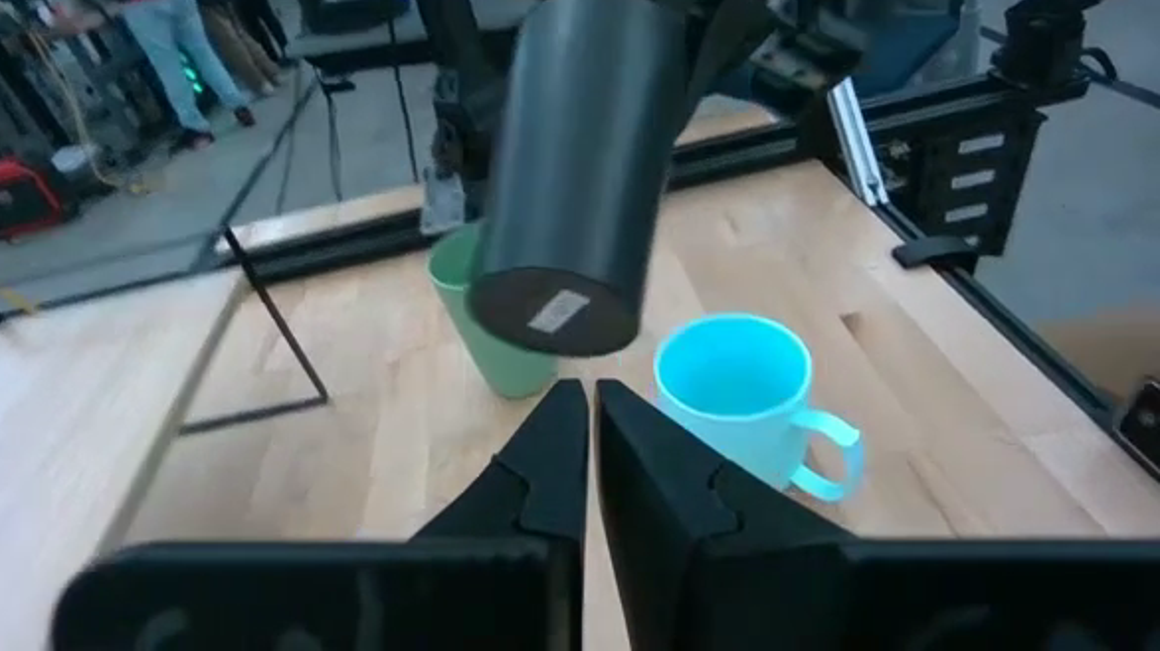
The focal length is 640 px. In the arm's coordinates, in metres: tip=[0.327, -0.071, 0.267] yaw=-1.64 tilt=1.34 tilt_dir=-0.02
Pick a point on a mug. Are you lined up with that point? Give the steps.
Mug: pixel (731, 361)
Going straight down, the gripper lands: below the picture
Gap right in the picture ≈ 0.076 m
Gap up in the picture ≈ 0.234 m
Picture right, in the arm's axes = (cos(yaw), sin(yaw)) = (cos(-1.64), sin(-1.64)) = (-0.069, -0.998)
Picture up, in the arm's axes = (-sin(yaw), cos(yaw)) = (0.998, -0.069)
Move = gap right · picture right + gap up · picture up = 0.076 · (-0.069, -0.998) + 0.234 · (0.998, -0.069) = (0.228, -0.092) m
Goal = tip + move = (0.327, -0.071) + (0.228, -0.092) = (0.555, -0.163) m
Distance to move = √(0.228² + (-0.092)²) = 0.246 m
Lined up (within 0.02 m)? 0.246 ≥ 0.02, so no
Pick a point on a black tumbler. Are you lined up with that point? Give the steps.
Black tumbler: pixel (594, 103)
Going straight down, the gripper lands: below the picture
Gap right in the picture ≈ 0.013 m
Gap up in the picture ≈ 0.140 m
Picture right, in the arm's axes = (cos(yaw), sin(yaw)) = (cos(-1.64), sin(-1.64)) = (-0.069, -0.998)
Picture up, in the arm's axes = (-sin(yaw), cos(yaw)) = (0.998, -0.069)
Move = gap right · picture right + gap up · picture up = 0.013 · (-0.069, -0.998) + 0.140 · (0.998, -0.069) = (0.139, -0.023) m
Goal = tip + move = (0.327, -0.071) + (0.139, -0.023) = (0.466, -0.094) m
Distance to move = √(0.139² + (-0.023)²) = 0.141 m
Lined up (within 0.02 m)? 0.141 ≥ 0.02, so no
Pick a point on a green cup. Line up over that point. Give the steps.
Green cup: pixel (519, 371)
Going straight down, the gripper lands: below the picture
Gap right in the picture ≈ -0.068 m
Gap up in the picture ≈ 0.298 m
Picture right, in the arm's axes = (cos(yaw), sin(yaw)) = (cos(-1.64), sin(-1.64)) = (-0.069, -0.998)
Picture up, in the arm's axes = (-sin(yaw), cos(yaw)) = (0.998, -0.069)
Move = gap right · picture right + gap up · picture up = -0.068 · (-0.069, -0.998) + 0.298 · (0.998, -0.069) = (0.302, 0.047) m
Goal = tip + move = (0.327, -0.071) + (0.302, 0.047) = (0.629, -0.024) m
Distance to move = √(0.302² + 0.047²) = 0.306 m
Lined up before the move (within 0.02 m)? 0.306 ≥ 0.02, so no
